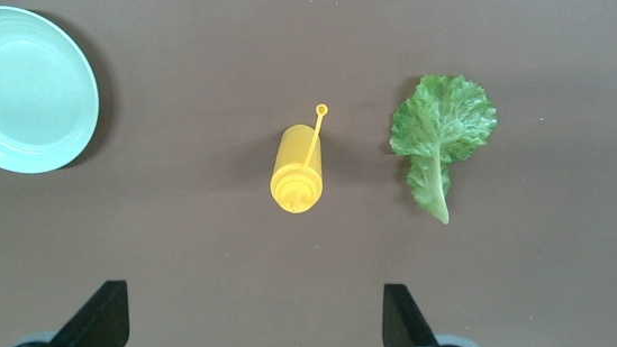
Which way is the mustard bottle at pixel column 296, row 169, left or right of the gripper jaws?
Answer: Right.
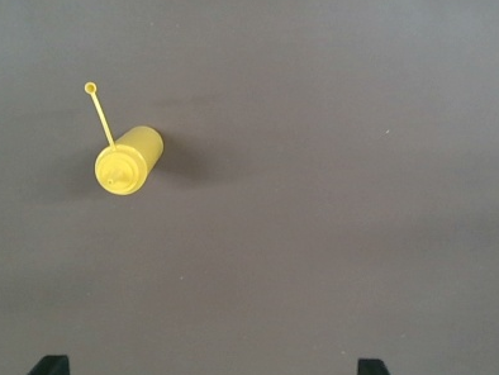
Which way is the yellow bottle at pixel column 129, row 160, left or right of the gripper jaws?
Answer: Left.
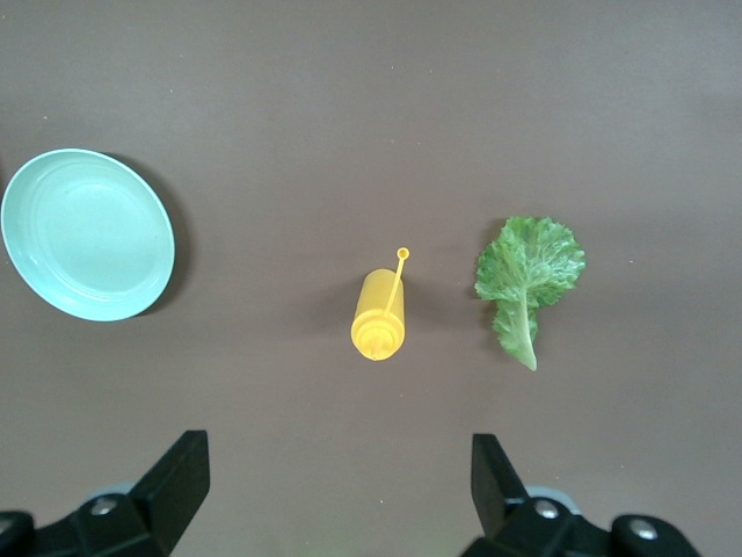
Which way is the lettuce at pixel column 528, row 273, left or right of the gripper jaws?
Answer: Right.
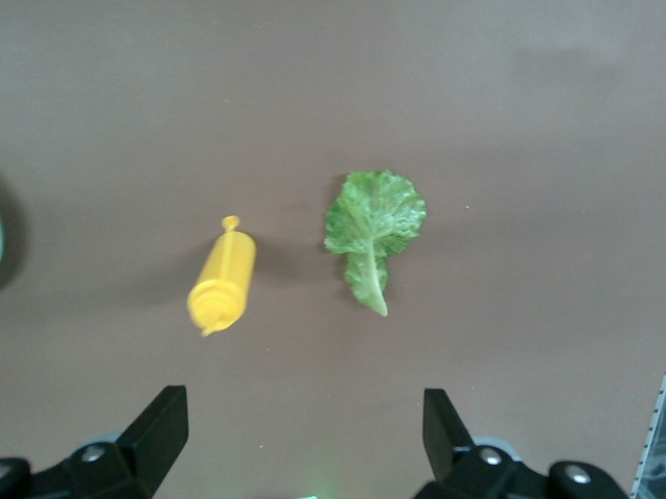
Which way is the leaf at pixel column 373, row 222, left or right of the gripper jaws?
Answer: Right.
